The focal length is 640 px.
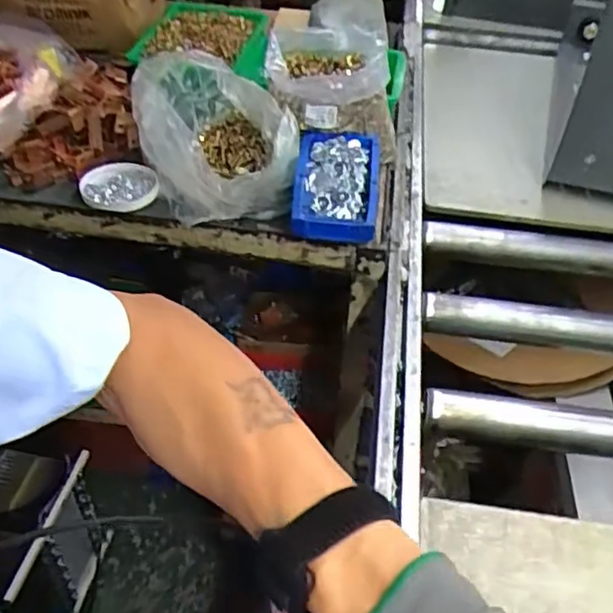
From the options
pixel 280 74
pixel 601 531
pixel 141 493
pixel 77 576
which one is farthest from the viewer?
pixel 141 493

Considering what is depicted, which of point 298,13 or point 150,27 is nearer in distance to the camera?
point 150,27

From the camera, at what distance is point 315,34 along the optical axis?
824mm

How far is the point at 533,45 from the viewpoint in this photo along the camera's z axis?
128.7 cm

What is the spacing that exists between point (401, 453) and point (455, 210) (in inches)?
15.47

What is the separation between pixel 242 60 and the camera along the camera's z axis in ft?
3.36

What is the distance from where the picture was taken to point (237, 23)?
3.382ft

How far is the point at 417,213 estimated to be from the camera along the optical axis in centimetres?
85.4

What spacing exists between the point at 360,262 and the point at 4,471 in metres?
0.68

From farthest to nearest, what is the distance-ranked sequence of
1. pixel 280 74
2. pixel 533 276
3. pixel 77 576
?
pixel 77 576 → pixel 533 276 → pixel 280 74

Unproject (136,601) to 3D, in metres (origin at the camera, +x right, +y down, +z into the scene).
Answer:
(-0.325, 0.566, 1.233)

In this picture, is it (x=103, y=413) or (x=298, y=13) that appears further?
(x=298, y=13)

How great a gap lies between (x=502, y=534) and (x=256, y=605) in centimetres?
74.5

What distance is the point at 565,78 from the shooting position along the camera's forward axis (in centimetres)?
122.8

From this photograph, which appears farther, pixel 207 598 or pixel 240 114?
pixel 207 598

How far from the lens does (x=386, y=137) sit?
0.88 m

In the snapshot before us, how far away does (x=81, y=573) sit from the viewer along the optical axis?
115.8cm

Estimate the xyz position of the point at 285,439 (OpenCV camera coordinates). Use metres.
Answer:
(-0.010, 0.065, 0.313)

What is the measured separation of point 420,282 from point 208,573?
805 mm

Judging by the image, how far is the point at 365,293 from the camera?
81.7 cm

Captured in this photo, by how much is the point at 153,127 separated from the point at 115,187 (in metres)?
0.09

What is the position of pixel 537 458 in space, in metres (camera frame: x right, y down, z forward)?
(0.463, 0.304, 1.287)

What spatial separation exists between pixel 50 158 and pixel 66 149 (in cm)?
2.4
